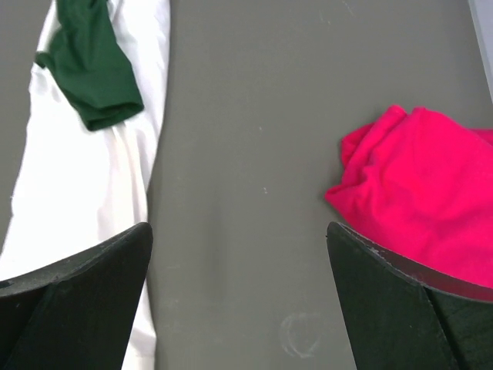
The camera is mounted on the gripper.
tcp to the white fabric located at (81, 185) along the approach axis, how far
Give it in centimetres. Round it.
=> 15 cm from the fingertips.
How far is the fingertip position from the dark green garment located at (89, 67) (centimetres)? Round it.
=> About 34 cm straight-line.
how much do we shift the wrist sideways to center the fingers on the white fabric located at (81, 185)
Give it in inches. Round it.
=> Estimate: 7 in left.
